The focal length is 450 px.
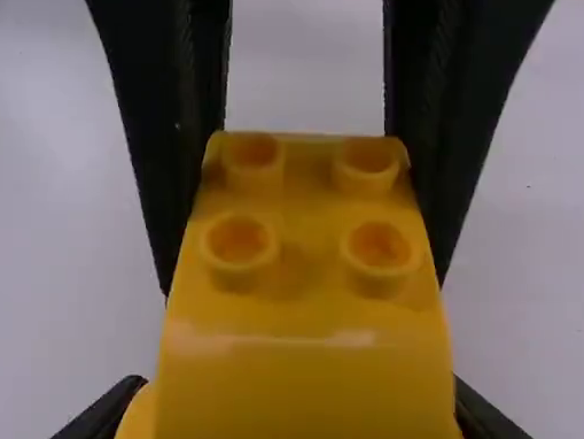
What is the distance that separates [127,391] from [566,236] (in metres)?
0.14

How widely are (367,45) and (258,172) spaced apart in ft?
0.67

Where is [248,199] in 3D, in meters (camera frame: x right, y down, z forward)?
(-0.007, -0.003, 0.069)

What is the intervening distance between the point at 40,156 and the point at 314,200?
0.14 metres

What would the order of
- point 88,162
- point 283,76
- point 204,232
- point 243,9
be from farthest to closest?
point 243,9, point 283,76, point 88,162, point 204,232

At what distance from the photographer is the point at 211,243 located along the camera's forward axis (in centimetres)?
6.2

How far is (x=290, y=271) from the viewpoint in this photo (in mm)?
62

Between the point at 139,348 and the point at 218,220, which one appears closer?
the point at 218,220

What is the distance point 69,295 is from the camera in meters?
0.12

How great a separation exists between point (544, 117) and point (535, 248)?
87mm

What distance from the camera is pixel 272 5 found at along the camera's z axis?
28.5 centimetres

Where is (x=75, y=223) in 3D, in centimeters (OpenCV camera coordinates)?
(-7.0, 0.1, 14.5)

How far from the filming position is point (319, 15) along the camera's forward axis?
0.28 meters

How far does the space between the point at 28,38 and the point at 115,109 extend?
94 mm

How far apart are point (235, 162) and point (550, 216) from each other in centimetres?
12.9

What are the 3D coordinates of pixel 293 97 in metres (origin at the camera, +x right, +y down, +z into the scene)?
(0.000, -0.055, 0.206)

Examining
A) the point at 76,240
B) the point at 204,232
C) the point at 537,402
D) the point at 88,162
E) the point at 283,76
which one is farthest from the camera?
the point at 283,76

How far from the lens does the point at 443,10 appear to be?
2.48 inches

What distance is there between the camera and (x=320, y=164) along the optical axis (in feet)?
0.24

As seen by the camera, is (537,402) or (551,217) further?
(551,217)

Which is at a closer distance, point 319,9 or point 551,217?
point 551,217

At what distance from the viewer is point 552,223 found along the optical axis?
15.3 cm

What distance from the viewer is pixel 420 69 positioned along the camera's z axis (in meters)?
0.09
